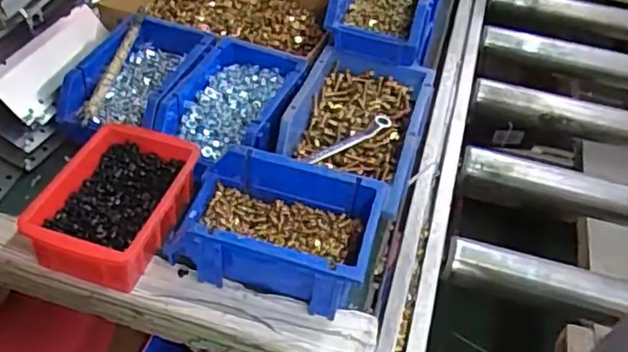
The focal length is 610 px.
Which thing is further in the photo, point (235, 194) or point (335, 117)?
point (335, 117)

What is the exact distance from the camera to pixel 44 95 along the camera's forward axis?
579 millimetres

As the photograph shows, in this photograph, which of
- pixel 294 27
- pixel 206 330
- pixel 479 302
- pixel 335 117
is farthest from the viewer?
pixel 479 302

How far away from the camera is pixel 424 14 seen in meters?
0.613

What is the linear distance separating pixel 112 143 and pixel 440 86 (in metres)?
0.431

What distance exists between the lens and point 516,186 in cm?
71.6

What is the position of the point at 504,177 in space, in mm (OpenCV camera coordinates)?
(223, 2, 713)

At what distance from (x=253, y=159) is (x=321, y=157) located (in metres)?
0.078

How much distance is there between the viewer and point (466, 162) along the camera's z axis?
716mm

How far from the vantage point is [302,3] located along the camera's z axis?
0.789 m

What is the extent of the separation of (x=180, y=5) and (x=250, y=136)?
0.953ft

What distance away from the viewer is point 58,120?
58.9 cm

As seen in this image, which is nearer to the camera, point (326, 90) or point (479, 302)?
point (326, 90)

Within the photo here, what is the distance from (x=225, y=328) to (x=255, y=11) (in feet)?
1.408

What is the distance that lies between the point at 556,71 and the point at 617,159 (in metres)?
0.264

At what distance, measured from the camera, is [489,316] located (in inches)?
35.60

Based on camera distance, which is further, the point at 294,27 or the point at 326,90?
the point at 294,27

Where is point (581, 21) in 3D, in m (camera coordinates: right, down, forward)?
(0.441, -0.254, 1.003)

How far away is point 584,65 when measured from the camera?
92.0 cm

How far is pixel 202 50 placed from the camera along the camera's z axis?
637 mm

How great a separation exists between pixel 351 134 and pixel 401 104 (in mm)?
69

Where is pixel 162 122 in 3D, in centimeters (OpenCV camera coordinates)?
(-14.4, -5.1, 57.7)

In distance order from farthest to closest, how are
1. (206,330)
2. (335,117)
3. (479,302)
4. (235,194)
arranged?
(479,302) → (335,117) → (235,194) → (206,330)
